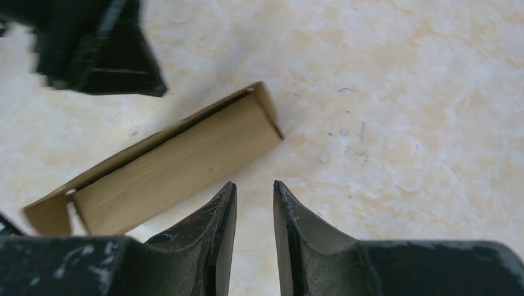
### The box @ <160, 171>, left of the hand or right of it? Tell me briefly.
It's left for the box @ <160, 171>.

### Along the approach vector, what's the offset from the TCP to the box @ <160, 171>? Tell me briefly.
Close to 4.8cm.

